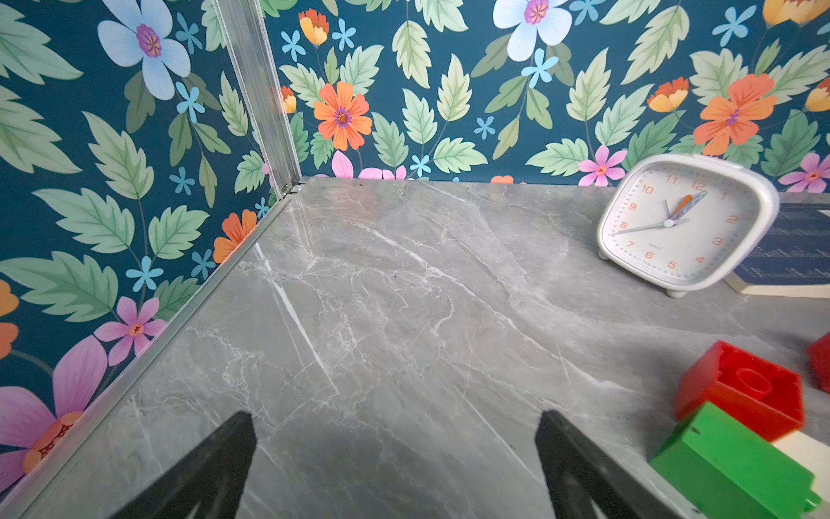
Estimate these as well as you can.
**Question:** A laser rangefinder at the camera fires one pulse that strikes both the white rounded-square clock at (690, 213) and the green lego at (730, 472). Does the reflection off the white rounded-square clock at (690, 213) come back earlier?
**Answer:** No.

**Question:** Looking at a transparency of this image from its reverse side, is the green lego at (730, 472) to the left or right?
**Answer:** Left.

